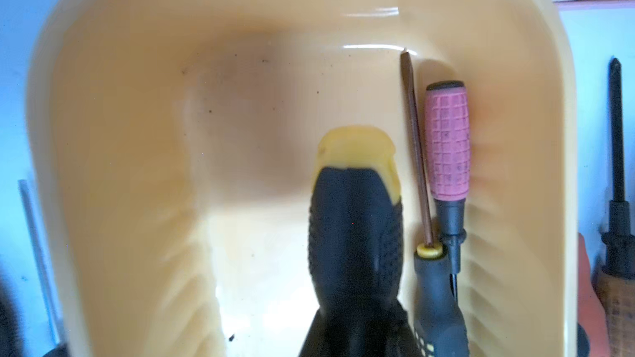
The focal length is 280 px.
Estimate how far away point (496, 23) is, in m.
0.10
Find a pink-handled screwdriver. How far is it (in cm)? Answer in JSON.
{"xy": [445, 97], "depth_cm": 13.2}
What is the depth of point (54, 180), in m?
0.08
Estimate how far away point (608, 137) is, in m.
0.17
